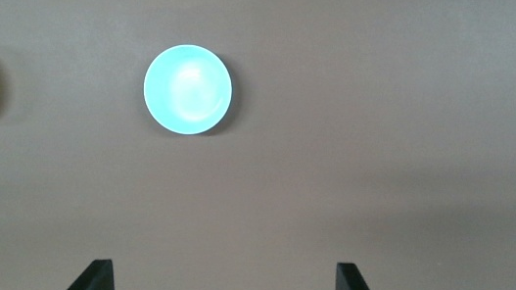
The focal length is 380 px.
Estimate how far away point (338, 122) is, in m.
0.543
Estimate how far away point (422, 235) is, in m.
0.554
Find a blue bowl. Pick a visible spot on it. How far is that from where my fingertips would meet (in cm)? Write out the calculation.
Where the fingertips would meet: at (228, 270), depth ≈ 16.4 cm
Blue bowl: at (188, 79), depth ≈ 54.1 cm
Forward = object depth - fingertip depth = 54.1 - 16.4 = 37.7 cm
Right of the fingertips ≈ -8.1 cm
Down from the fingertips ≈ -13.5 cm
Straight-line distance = √(forward² + right² + down²) = √(37.7² + (-8.1)² + (-13.5)²) = 40.9 cm
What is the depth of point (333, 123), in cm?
54.4
